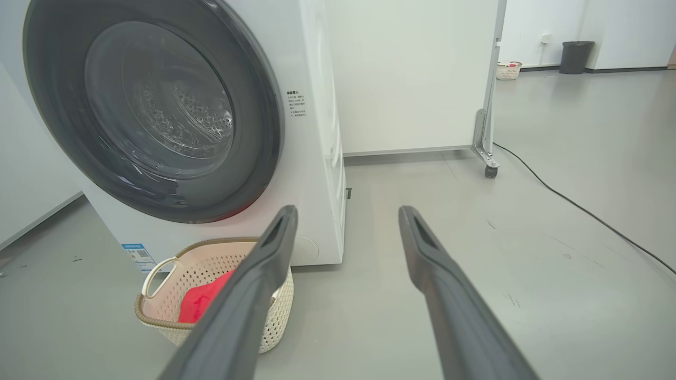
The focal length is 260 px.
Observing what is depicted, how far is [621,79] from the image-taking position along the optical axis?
2.031m

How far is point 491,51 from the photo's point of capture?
88.7cm

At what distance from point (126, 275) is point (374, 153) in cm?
96.0

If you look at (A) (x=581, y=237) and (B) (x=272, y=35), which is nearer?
(B) (x=272, y=35)

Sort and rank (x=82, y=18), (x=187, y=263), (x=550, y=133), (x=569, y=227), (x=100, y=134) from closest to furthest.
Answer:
(x=82, y=18) → (x=100, y=134) → (x=187, y=263) → (x=569, y=227) → (x=550, y=133)

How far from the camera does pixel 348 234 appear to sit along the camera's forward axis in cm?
78.1

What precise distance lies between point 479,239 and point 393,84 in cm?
62.0

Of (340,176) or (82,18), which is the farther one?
(340,176)

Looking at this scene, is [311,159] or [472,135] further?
[472,135]

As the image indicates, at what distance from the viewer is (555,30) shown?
2.424 metres

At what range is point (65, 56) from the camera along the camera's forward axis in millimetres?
413

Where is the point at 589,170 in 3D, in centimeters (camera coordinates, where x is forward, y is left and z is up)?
(92.6, -94.1, 7.3)

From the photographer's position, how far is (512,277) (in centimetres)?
58.5

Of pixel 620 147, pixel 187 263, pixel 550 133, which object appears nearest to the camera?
pixel 187 263

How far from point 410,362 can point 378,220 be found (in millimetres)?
424

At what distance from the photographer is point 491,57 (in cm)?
89.7

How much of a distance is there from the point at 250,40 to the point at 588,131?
5.272 feet

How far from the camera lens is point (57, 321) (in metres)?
0.617

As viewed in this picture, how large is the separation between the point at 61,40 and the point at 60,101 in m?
0.112

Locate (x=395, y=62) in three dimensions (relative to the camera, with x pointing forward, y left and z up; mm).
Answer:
(925, -213, 459)

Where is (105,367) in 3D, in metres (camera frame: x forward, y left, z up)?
(0.505, 0.472, -0.366)

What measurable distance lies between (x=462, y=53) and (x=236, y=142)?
2.805 ft

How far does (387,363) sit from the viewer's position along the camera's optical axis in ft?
1.510
